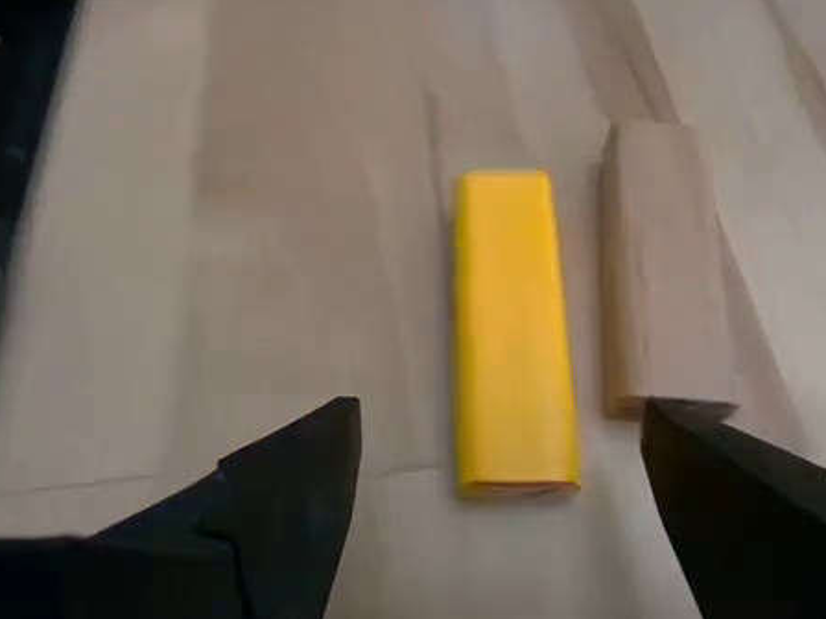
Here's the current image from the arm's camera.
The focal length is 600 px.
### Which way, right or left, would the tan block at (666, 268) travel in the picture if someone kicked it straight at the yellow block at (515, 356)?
left

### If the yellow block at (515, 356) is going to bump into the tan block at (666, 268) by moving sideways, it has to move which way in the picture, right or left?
right

